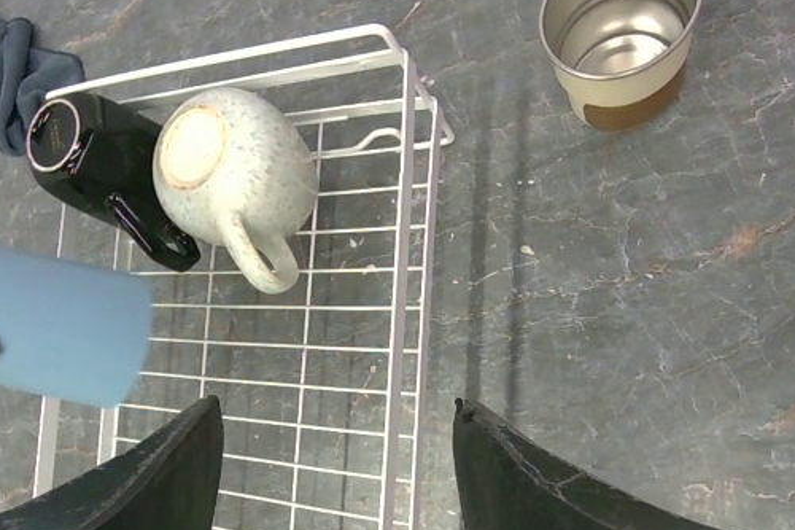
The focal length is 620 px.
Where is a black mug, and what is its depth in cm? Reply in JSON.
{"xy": [91, 147], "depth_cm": 37.7}
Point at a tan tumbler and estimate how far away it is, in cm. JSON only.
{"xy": [617, 21], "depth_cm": 37.1}
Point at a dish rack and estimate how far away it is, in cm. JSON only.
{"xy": [314, 370], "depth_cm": 46.6}
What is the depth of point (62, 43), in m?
0.64
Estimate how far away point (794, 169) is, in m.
0.34
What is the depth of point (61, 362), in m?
0.30
